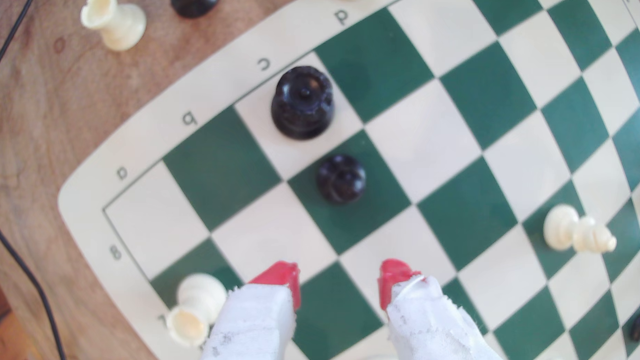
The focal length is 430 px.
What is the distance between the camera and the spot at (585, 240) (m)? approx. 0.142 m
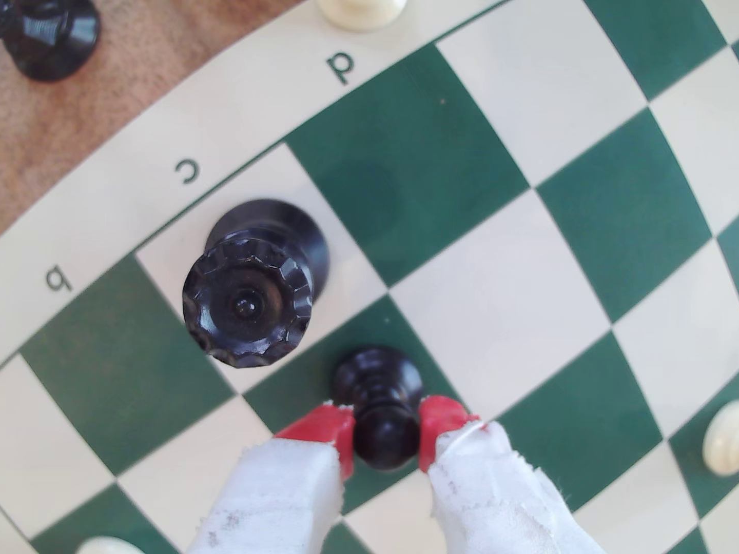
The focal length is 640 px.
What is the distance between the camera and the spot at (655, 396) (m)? approx. 0.134 m
